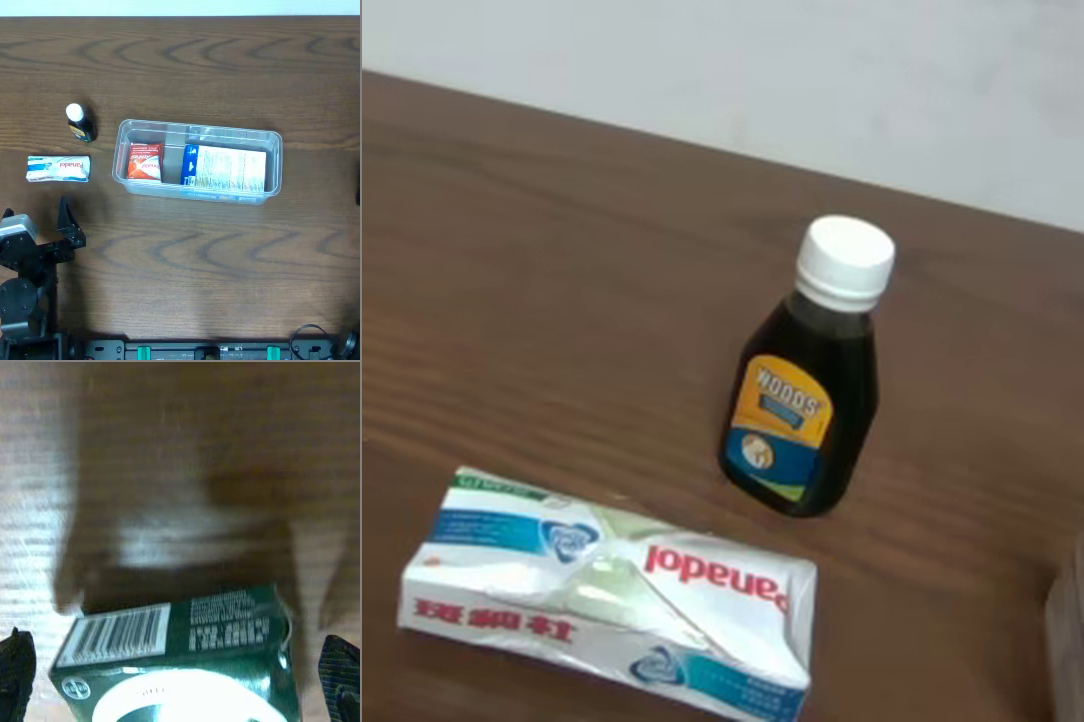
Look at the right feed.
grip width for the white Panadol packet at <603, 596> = 4.7 centimetres
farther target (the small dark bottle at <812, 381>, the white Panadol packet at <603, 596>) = the small dark bottle
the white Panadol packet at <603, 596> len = 11.7 centimetres
